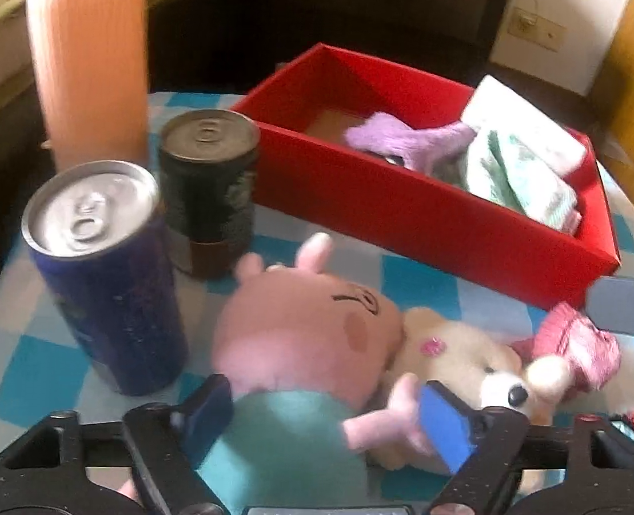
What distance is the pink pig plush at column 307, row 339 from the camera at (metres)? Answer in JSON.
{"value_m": 0.160}
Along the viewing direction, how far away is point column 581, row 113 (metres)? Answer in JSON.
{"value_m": 1.100}
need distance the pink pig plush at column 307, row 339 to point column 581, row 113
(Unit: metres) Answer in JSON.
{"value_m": 1.347}
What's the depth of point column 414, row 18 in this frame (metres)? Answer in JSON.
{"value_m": 0.730}
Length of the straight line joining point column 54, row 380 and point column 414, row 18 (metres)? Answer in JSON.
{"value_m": 0.826}
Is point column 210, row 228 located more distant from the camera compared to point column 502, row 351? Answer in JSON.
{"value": true}
